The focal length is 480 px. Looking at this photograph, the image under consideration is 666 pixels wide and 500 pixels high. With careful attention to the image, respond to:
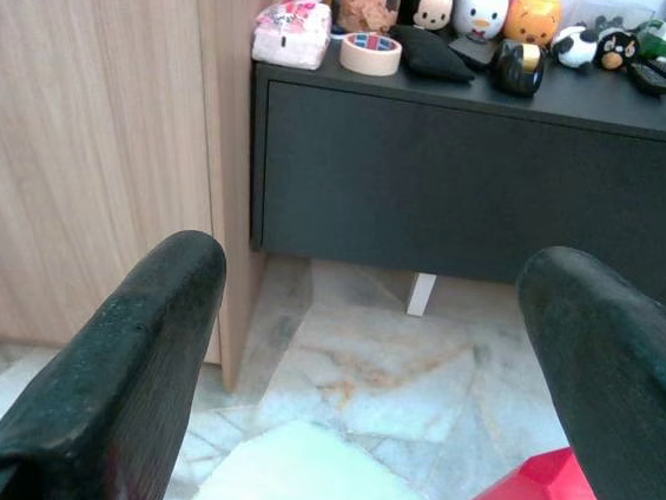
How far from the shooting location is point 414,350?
41.58 inches

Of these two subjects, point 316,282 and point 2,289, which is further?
point 316,282

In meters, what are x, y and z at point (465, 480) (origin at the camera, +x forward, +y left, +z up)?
(0.846, -0.233, -0.407)

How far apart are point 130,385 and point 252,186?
0.768 meters

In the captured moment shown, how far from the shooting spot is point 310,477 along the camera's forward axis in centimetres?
81.7

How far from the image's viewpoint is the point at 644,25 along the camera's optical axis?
0.980 m

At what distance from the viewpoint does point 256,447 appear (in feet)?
2.765

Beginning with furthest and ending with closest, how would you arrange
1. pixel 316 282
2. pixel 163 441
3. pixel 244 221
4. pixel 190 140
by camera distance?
pixel 316 282, pixel 244 221, pixel 190 140, pixel 163 441

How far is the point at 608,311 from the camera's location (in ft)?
0.243

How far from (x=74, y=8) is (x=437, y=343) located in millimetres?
901

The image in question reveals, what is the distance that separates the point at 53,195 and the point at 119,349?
663 mm

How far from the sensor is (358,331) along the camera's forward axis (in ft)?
3.529

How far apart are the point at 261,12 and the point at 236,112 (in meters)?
0.179

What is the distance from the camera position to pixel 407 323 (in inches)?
43.90

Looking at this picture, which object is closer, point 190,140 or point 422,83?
point 190,140

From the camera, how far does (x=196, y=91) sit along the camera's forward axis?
0.522 metres

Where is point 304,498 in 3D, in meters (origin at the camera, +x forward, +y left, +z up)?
(0.789, 0.047, -0.407)
